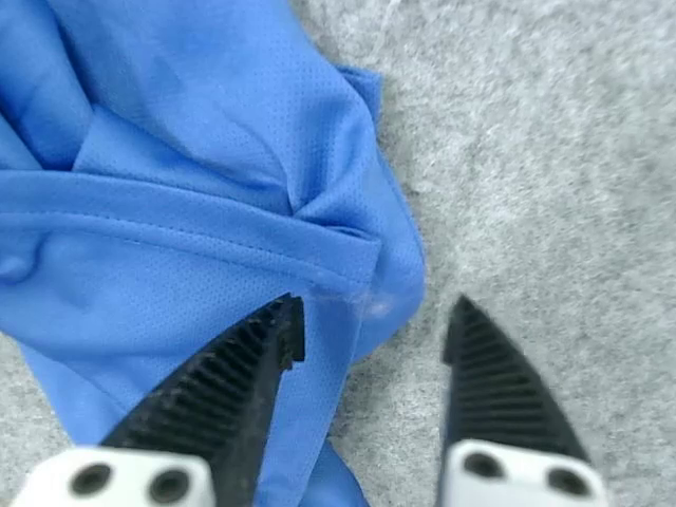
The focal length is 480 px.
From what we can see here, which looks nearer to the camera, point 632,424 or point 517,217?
point 517,217

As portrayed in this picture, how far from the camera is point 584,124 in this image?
0.142 meters

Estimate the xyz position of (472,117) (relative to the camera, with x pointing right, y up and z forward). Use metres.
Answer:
(0.042, 0.038, 0.142)

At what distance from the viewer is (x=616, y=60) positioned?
13.3 centimetres

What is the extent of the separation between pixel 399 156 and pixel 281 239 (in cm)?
4.5

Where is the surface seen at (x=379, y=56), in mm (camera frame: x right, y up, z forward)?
(13, 53, 135)

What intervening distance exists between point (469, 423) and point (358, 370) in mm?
106

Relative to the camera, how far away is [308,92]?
0.122 m

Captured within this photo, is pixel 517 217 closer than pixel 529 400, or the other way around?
pixel 529 400

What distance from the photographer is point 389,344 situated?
0.182 meters

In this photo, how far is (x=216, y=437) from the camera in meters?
0.085

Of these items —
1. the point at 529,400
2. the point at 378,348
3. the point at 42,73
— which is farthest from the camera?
the point at 378,348

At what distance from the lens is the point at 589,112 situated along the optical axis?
14.0 cm

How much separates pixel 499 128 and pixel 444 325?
73mm

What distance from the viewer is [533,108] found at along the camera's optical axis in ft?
0.459

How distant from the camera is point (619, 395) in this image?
19.0 cm

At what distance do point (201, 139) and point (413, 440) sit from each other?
0.501 feet

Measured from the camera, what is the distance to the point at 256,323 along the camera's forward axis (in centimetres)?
11.9

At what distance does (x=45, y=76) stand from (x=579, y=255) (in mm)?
170

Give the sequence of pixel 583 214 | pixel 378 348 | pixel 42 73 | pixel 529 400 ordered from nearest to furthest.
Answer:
pixel 529 400 → pixel 42 73 → pixel 583 214 → pixel 378 348

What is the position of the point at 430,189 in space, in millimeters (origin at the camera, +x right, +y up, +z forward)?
(31, 18, 152)

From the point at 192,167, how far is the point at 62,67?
0.042 metres

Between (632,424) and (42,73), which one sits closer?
(42,73)
